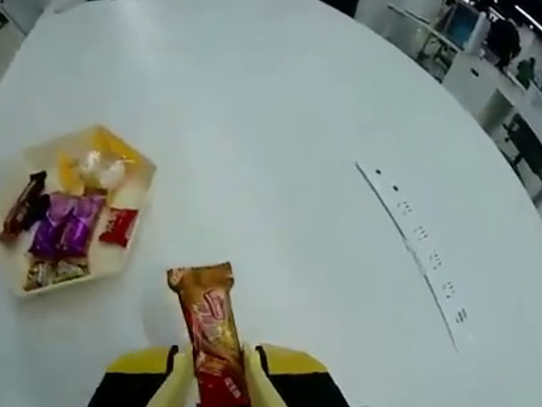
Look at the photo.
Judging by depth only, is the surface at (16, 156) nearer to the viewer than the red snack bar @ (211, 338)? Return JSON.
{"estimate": false}
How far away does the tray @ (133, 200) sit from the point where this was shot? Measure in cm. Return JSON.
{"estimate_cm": 26.9}
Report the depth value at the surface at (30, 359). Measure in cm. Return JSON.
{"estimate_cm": 15.6}
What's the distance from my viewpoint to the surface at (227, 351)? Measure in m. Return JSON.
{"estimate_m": 0.124}
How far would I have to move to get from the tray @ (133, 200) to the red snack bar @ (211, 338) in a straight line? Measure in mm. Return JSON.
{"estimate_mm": 198}
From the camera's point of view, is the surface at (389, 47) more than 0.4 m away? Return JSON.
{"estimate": true}
